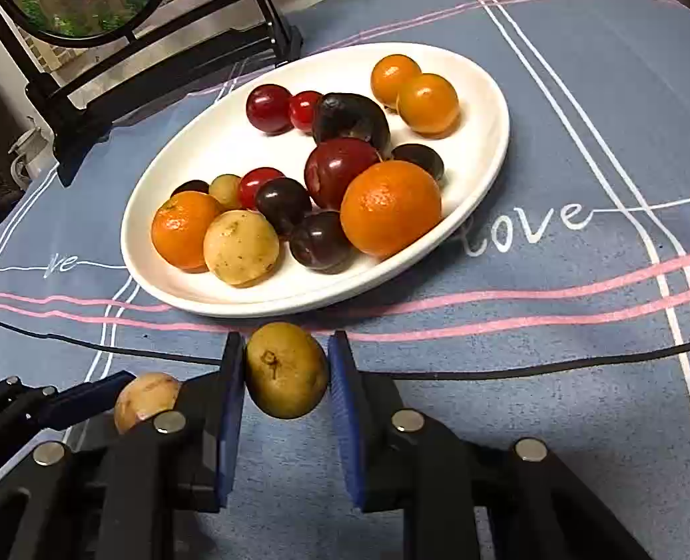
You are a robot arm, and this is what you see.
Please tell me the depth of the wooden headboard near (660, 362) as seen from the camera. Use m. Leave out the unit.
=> wooden headboard not visible
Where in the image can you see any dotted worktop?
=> not in frame
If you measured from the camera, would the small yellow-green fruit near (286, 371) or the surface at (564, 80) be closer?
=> small yellow-green fruit near (286, 371)
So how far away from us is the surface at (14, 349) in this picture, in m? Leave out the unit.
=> 0.259
